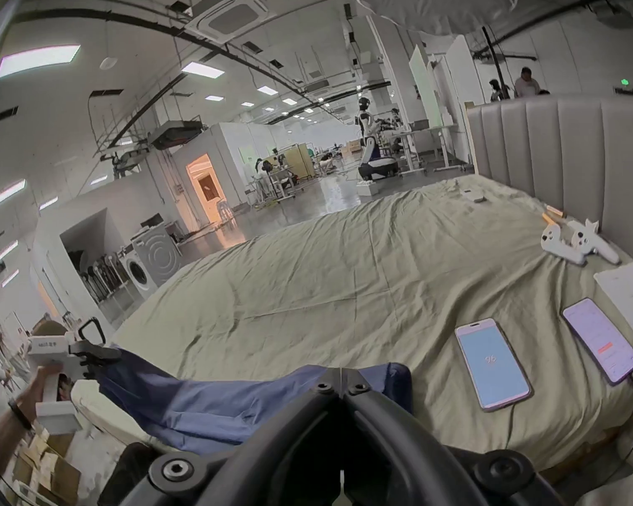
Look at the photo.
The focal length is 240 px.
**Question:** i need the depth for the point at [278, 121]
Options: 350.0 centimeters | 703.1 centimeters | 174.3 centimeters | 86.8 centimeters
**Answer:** 703.1 centimeters

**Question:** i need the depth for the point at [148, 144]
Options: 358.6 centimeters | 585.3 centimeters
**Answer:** 585.3 centimeters

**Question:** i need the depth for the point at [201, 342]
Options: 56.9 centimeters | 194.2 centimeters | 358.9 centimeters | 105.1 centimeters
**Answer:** 56.9 centimeters

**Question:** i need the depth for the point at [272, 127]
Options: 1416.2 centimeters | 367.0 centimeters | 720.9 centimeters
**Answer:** 720.9 centimeters

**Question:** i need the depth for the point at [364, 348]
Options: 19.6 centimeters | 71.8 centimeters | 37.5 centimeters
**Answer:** 37.5 centimeters

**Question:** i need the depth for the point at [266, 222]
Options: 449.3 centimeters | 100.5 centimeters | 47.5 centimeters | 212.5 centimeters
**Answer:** 449.3 centimeters

